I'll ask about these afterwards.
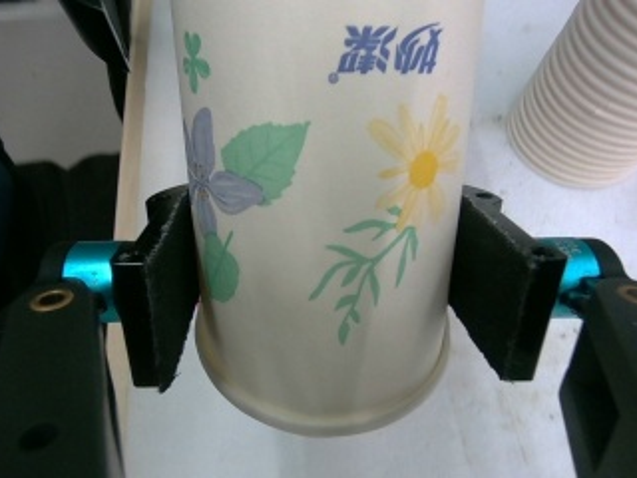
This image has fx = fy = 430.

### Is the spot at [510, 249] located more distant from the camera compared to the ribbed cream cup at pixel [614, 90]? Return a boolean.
false

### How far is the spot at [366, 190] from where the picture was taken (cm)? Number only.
7.7

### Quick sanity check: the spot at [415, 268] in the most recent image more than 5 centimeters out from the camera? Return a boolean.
true

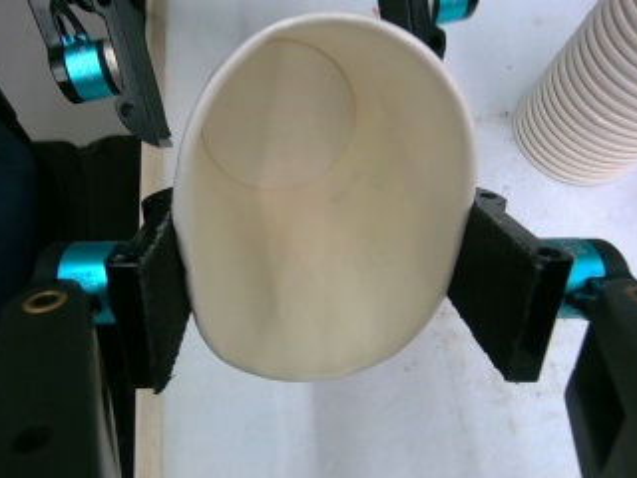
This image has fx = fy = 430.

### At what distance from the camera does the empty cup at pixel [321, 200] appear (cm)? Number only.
14.8

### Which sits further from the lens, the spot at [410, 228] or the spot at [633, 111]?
spot at [633, 111]

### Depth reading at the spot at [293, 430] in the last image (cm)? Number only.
20.2

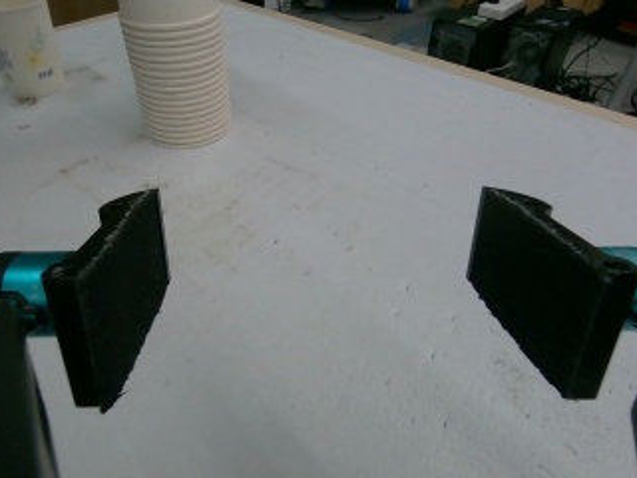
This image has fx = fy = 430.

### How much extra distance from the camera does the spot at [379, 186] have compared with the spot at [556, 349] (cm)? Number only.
22.5

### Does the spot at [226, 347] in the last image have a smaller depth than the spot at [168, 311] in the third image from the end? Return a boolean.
false

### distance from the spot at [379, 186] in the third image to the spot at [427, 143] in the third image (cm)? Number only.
7.3

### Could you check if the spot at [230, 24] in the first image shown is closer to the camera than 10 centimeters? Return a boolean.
true

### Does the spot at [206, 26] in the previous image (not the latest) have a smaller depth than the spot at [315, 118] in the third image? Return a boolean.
true

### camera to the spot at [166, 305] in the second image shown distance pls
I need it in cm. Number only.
8.4

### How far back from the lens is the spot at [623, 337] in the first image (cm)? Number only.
6.8

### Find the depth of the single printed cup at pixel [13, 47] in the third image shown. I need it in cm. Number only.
35.8

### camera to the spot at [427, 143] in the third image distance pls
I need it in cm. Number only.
35.5

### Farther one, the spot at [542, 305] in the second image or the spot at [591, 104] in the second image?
spot at [591, 104] in the second image

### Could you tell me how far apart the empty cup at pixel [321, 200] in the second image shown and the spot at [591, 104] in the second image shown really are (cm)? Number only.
15.5

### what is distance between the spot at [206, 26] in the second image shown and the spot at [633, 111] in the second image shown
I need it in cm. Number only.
24.9

